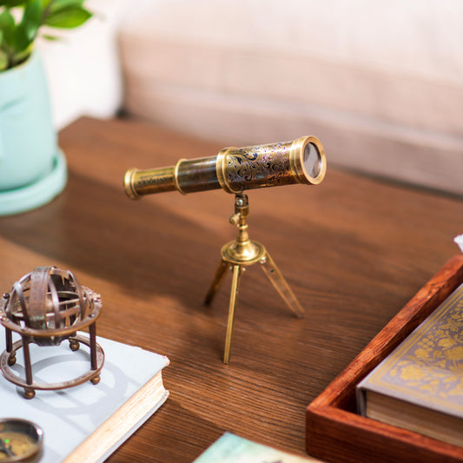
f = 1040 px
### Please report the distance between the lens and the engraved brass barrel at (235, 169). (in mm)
727 millimeters.

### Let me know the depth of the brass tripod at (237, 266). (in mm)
773 millimeters.

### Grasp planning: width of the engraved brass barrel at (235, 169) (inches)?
1.2 inches.

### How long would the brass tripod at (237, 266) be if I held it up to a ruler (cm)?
12.6 centimeters.

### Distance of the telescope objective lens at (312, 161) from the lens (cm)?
72.3 centimeters.

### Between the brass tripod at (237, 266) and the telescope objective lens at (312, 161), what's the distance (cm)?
10.4 centimeters.

